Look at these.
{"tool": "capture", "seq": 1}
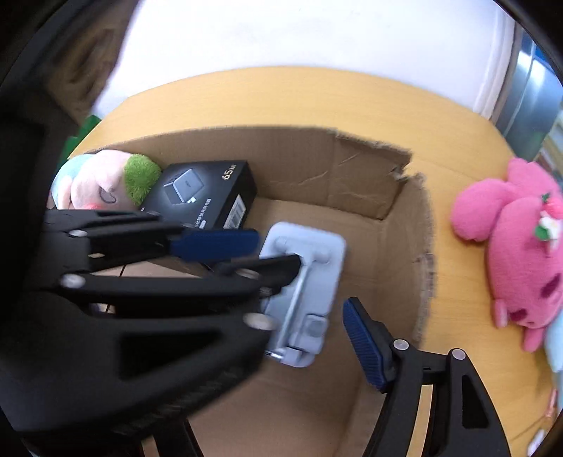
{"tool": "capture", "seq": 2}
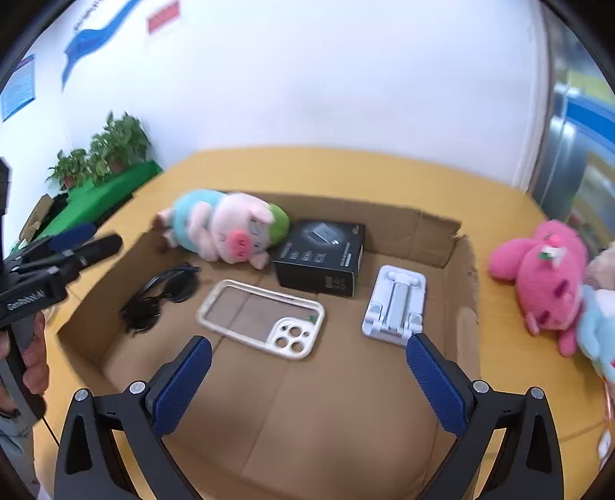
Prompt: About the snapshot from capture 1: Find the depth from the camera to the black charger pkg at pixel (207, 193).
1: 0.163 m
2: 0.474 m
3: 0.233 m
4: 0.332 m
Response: 1

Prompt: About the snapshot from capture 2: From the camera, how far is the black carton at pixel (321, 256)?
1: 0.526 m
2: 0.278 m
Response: 2

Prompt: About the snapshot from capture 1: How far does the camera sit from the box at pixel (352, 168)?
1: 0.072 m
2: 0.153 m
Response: 2

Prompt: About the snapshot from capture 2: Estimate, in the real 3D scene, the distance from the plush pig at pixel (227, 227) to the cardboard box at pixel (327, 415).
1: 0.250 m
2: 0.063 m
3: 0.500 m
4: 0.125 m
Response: 1

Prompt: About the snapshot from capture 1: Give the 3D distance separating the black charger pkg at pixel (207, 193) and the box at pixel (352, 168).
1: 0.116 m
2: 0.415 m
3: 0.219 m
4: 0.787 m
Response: 1

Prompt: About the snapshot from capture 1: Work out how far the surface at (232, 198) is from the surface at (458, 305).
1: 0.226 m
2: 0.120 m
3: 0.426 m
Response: 1

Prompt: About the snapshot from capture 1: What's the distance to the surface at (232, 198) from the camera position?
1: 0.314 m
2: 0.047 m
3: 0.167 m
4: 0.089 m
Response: 3

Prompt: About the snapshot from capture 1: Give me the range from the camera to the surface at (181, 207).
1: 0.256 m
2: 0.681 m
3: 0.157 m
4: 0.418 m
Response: 3

